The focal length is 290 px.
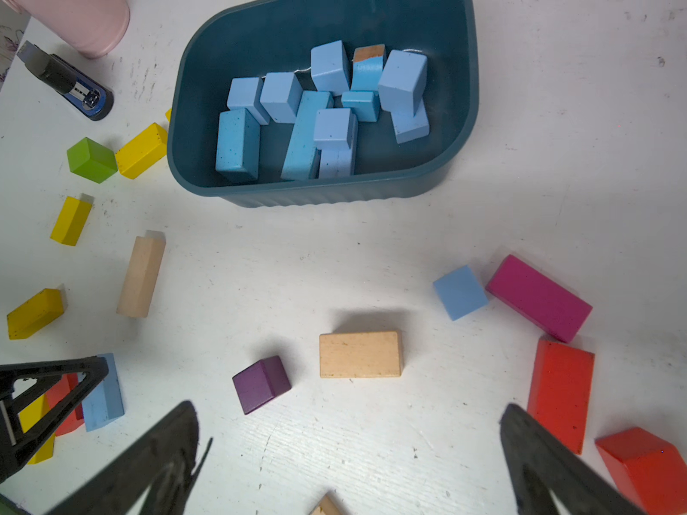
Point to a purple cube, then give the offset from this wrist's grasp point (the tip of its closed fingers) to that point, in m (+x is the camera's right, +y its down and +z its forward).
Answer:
(262, 383), offset (-0.065, 0.040, 0.129)

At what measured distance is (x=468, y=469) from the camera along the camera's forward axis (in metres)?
0.206

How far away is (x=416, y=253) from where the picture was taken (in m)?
0.241

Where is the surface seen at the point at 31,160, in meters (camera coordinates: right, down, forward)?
(-0.417, -0.120, 0.393)

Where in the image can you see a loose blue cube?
(459,293)

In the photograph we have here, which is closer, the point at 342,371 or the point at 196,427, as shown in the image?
the point at 196,427

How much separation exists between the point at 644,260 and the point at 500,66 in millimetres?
183

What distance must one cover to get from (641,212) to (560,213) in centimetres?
5.2

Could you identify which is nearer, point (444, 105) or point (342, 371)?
point (342, 371)

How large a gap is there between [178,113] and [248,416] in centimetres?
25.2

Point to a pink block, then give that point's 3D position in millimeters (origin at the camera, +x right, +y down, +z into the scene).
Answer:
(538, 296), at (137, 26, 200)

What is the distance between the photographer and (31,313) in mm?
322

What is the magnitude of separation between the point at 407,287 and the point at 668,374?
0.577ft

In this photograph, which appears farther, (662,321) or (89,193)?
(89,193)

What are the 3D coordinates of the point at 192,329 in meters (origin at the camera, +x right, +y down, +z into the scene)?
(-0.146, 0.065, 0.284)

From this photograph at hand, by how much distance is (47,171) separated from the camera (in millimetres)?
380

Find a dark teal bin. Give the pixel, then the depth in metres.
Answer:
[458,147], 0.182 metres

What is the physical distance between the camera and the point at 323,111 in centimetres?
25.2

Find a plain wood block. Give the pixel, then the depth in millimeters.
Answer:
(359,354), 210 millimeters

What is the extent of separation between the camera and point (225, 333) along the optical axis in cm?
27.3

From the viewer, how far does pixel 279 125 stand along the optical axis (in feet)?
0.976

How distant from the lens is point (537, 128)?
23.5cm
